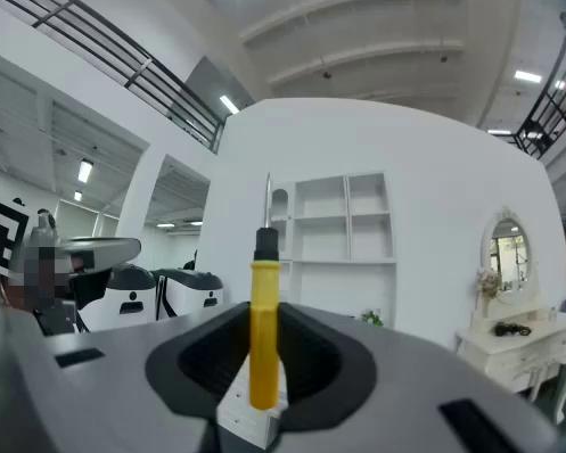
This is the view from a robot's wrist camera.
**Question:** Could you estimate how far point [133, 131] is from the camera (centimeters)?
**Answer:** It's 129.2 cm away.

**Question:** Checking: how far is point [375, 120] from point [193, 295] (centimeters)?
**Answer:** It comes to 236.0 cm.

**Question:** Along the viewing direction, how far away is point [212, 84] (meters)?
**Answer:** 3.230 m, roughly.

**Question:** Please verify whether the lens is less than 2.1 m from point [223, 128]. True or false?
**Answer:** False.

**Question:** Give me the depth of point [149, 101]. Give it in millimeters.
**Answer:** Roughly 1631 mm from the viewpoint.

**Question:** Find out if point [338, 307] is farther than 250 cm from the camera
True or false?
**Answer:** False.

